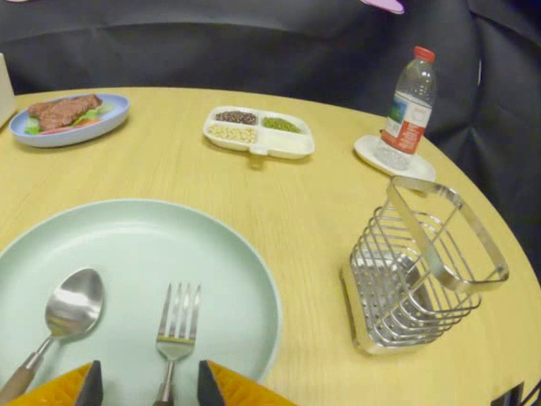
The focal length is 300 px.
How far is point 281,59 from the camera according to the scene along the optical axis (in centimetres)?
75.1

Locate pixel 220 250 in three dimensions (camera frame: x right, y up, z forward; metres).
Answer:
(-0.037, -0.041, 0.223)

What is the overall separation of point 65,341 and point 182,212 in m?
0.140

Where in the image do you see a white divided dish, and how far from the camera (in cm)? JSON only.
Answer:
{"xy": [259, 132], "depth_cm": 42.8}

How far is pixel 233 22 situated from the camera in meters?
0.660

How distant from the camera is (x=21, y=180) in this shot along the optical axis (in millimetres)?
261

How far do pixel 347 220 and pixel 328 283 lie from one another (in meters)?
0.103

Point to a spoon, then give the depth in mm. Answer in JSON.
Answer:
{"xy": [63, 316], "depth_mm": 141}

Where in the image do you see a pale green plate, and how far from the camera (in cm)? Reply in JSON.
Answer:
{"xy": [134, 236], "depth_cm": 22.1}

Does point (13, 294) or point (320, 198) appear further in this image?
point (320, 198)

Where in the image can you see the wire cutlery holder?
(422, 264)

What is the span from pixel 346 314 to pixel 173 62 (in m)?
0.761

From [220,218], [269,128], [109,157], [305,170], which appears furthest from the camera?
[269,128]

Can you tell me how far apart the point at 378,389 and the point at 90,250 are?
25.0 cm

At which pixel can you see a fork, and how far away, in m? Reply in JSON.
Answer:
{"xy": [173, 352], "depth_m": 0.152}

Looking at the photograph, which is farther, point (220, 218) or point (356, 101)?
point (356, 101)

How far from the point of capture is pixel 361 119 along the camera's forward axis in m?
0.670

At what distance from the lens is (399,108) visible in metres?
0.408

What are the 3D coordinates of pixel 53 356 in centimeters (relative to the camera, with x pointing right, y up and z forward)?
(-12.2, -10.7, 12.4)

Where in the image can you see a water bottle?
(410,113)

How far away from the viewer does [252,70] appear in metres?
0.757

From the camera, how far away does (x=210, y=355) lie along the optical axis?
159mm

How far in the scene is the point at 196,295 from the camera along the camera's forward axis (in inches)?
7.63
